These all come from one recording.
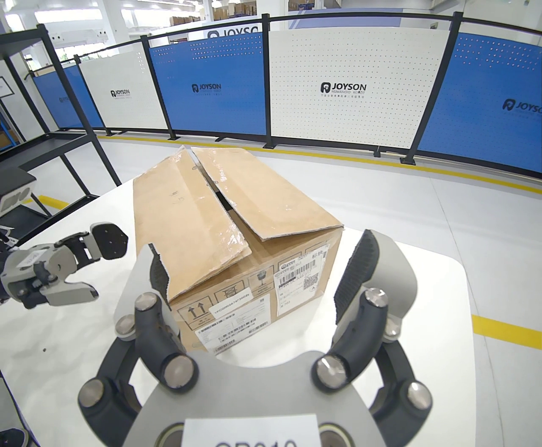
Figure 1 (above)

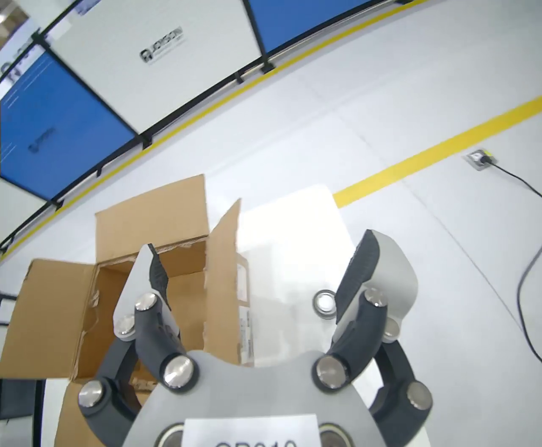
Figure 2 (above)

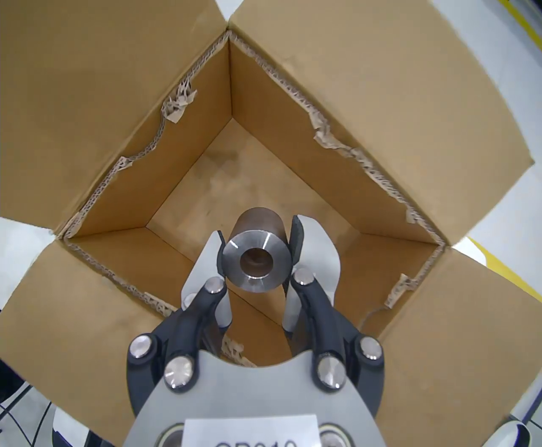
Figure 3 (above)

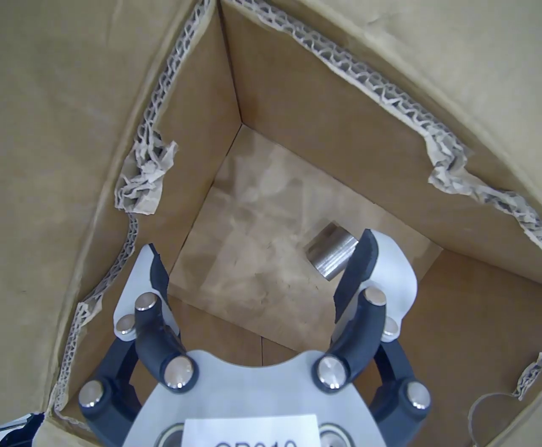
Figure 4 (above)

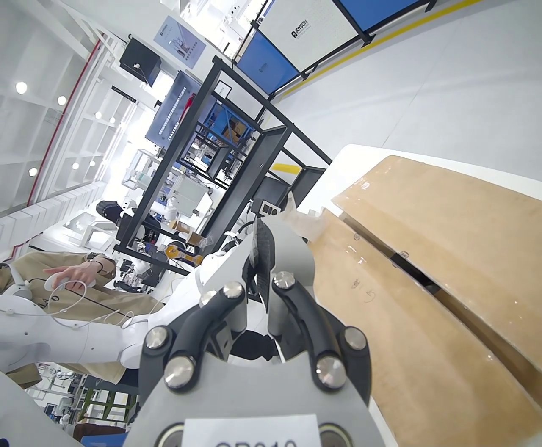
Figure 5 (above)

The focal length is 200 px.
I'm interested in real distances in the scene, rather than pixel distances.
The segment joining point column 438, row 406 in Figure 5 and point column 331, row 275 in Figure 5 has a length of 0.2 metres.
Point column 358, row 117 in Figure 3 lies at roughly 0.2 metres from the camera.
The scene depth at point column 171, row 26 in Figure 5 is 2.6 metres.
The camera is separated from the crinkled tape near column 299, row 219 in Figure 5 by 0.4 metres.
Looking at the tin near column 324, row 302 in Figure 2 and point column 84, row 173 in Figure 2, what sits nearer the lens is the tin near column 324, row 302 in Figure 2.
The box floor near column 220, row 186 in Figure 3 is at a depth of 0.3 metres.
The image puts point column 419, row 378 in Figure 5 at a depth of 0.2 metres.
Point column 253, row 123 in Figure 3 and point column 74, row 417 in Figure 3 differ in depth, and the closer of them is point column 74, row 417 in Figure 3.
